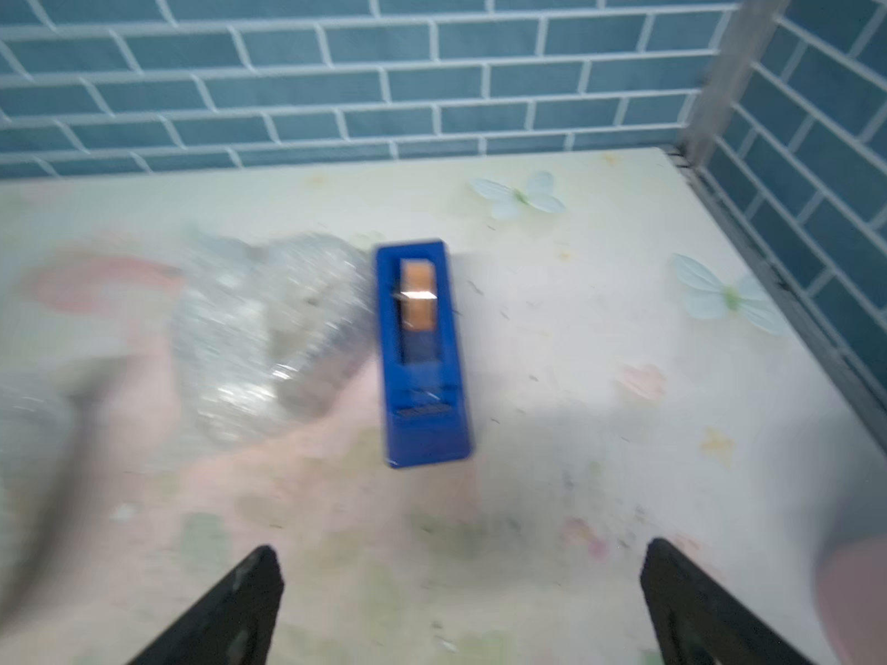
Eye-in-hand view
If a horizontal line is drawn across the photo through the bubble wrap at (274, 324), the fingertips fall below it.
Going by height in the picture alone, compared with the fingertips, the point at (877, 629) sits lower.
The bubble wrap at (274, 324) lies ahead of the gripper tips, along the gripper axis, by 17.2 cm.
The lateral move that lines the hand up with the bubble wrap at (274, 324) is 12.1 cm to the left.
